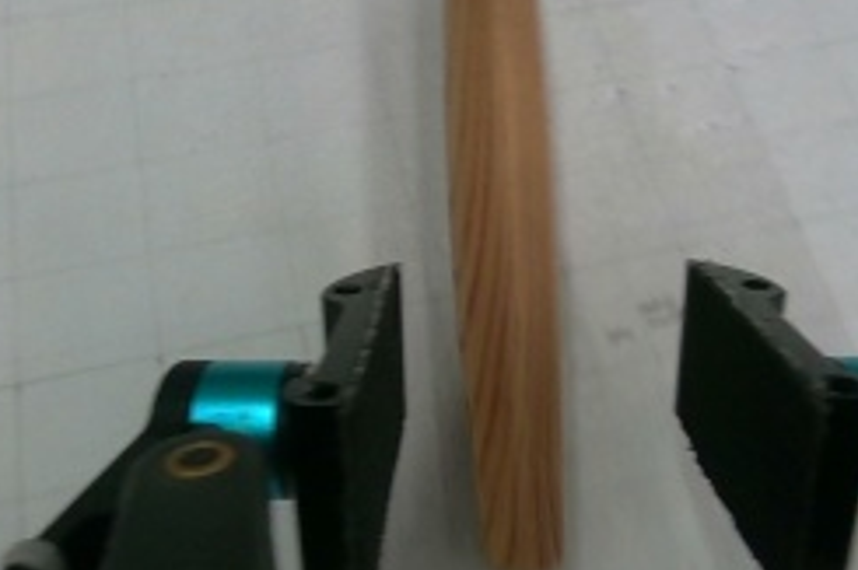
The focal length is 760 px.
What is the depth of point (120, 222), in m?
0.137
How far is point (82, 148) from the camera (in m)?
0.142
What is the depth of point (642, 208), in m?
0.144
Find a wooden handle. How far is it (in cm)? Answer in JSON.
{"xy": [506, 239], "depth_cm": 12.0}
